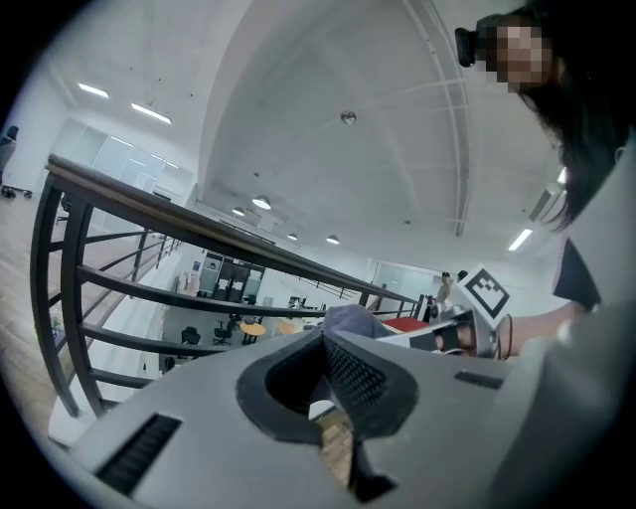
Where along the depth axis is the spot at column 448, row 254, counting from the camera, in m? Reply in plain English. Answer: It's roughly 4.2 metres from the lens.
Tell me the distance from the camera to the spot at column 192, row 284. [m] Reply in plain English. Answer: The camera is 6.0 metres from the spot at column 192, row 284.
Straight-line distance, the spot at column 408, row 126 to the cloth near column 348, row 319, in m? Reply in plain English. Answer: Close to 3.1 metres.
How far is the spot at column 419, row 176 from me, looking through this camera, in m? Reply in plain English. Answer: 2.7 metres.
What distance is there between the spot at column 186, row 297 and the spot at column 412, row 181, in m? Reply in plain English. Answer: roughly 4.1 metres
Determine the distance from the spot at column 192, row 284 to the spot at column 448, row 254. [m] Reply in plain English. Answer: Roughly 10.9 metres in a straight line.
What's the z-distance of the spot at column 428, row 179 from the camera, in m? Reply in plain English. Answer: Around 2.7 metres.
